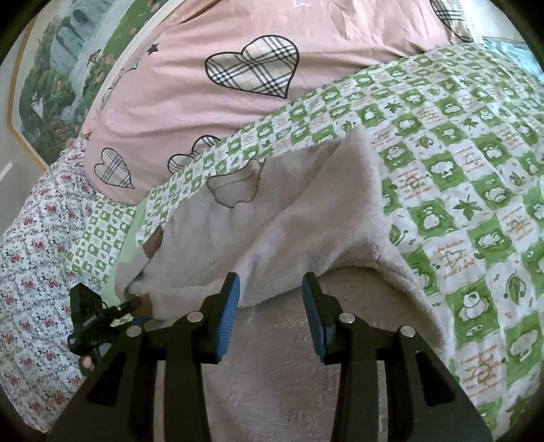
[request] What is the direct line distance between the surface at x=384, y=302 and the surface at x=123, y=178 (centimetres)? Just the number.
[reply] 81.5
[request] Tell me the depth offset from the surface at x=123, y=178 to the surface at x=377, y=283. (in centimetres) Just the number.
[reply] -46.6
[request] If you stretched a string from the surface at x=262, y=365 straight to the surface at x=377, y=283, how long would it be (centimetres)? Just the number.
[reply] 13.1
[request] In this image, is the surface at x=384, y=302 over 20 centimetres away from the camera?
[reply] Nope.
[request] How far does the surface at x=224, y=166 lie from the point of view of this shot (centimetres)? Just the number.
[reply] 45.0
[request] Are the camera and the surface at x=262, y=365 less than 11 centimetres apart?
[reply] Nope.
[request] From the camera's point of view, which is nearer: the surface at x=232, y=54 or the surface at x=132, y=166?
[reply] surface at x=232, y=54
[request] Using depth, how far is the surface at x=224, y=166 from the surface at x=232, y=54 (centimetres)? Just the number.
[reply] 26.2
